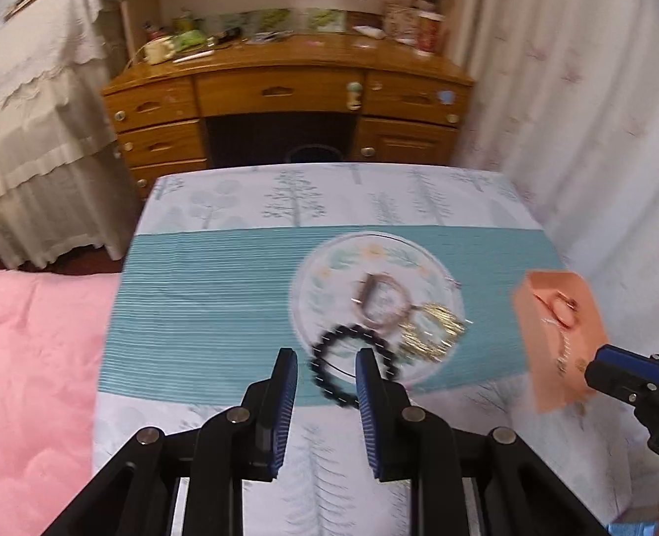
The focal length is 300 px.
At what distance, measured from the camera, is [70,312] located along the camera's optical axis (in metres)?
0.405

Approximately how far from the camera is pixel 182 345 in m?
0.296

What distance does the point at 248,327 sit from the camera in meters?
0.317

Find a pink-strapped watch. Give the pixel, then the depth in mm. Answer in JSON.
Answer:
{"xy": [380, 299], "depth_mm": 347}

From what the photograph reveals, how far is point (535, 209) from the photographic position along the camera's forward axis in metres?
0.628

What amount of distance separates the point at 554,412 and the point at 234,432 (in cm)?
38.0

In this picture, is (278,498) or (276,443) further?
(278,498)

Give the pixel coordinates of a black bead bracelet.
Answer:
(350, 330)

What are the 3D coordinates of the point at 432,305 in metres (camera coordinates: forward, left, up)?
(0.344, -0.122, -0.044)

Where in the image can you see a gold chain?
[434,332]

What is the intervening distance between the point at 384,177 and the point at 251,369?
1.182 feet

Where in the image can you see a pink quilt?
[15,383]

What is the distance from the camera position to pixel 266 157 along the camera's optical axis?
0.968 meters

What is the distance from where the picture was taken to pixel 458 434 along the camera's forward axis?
0.226ft

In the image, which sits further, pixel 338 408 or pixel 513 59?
pixel 513 59

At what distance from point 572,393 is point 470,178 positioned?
410mm

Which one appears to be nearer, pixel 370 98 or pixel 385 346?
pixel 385 346

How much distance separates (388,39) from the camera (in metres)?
0.975

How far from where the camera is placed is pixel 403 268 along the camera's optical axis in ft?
1.230

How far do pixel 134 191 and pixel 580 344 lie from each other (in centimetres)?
148.2

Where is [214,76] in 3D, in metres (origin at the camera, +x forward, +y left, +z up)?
(0.709, 0.332, 0.559)
